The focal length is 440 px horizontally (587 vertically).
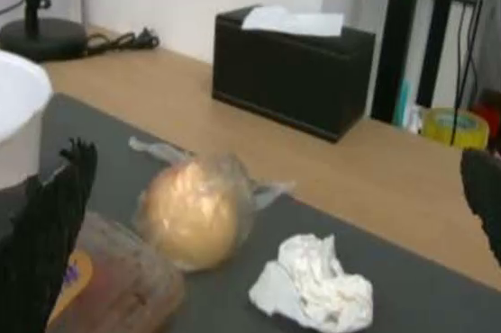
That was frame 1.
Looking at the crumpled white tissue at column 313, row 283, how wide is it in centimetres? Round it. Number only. 8
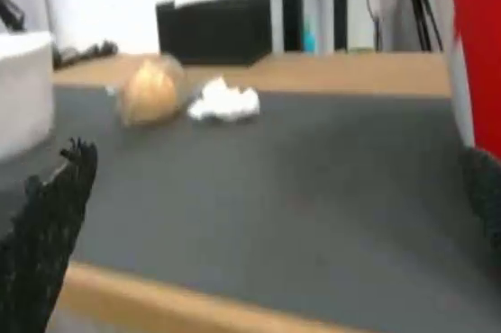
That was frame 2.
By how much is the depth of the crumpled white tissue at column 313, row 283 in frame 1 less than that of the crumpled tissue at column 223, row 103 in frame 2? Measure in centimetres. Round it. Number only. 24
